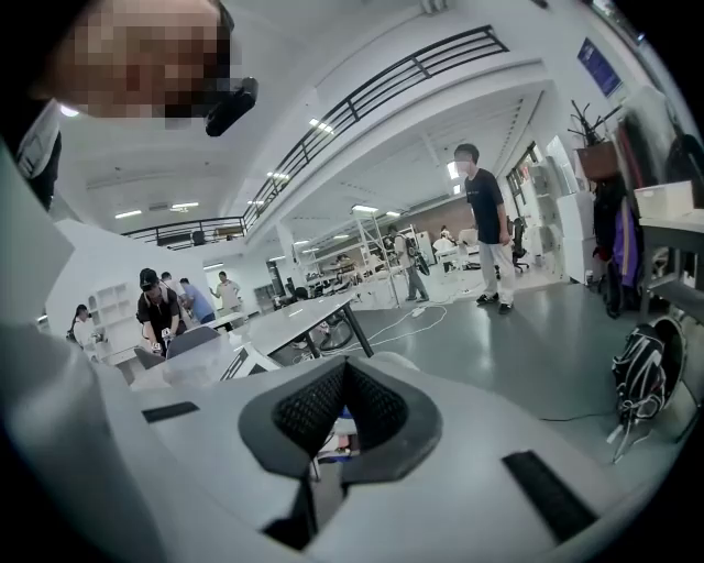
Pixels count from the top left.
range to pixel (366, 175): 131.5 inches
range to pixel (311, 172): 103.9 inches
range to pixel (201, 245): 156.2 inches
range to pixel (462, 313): 65.2 inches
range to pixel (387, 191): 178.8 inches
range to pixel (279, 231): 153.3 inches
